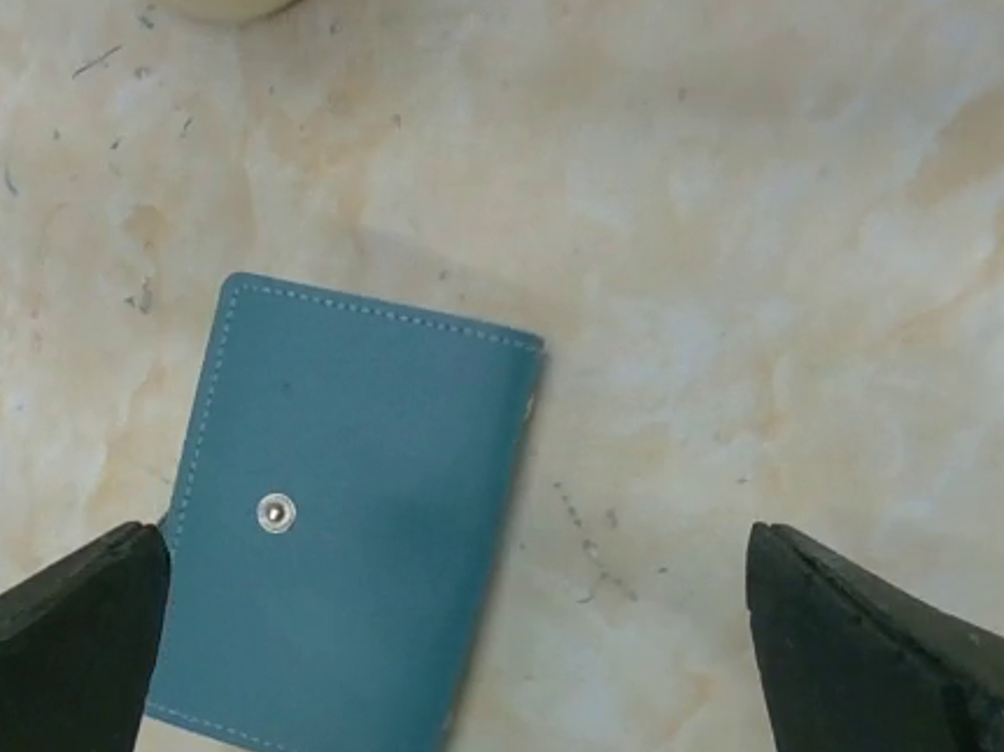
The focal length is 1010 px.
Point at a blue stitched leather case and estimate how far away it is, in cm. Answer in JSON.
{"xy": [364, 396], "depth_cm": 22.6}
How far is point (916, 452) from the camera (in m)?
0.191
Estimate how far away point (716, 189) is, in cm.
22.1
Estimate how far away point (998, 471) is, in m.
0.183
